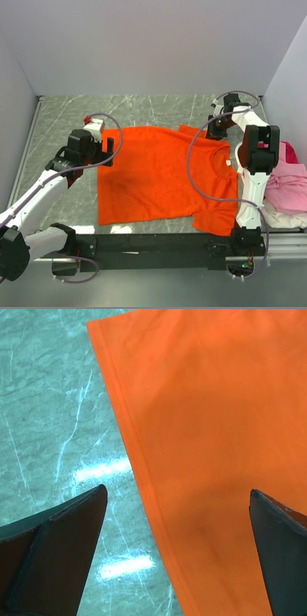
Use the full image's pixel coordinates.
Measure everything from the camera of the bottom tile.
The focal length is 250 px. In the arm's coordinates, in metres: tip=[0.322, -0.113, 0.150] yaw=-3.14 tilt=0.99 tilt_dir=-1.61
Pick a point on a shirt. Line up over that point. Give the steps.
Shirt: at (271, 405)
Where the gripper would land: (174, 492)
Gap right in the image: about 0.112 m
Gap up in the image: about 0.103 m
Image right, in the arm's axes = (cos(yaw), sin(yaw)) = (cos(-3.14), sin(-3.14)) = (-1.000, -0.002)
Image up, in the arm's axes = (-sin(yaw), cos(yaw)) = (0.002, -1.000)
Move = gap right * image right + gap up * image up = 0.112 * (-1.000, -0.002) + 0.103 * (0.002, -1.000) = (-0.112, -0.103) m
Target = tip + move = (0.322, -0.113) + (-0.112, -0.103) = (0.210, -0.216) m
Distance to move = sqrt((-0.112)^2 + (-0.103)^2) = 0.152 m
Lined up before the move (within 0.02 m)? 0.152 >= 0.02, so no
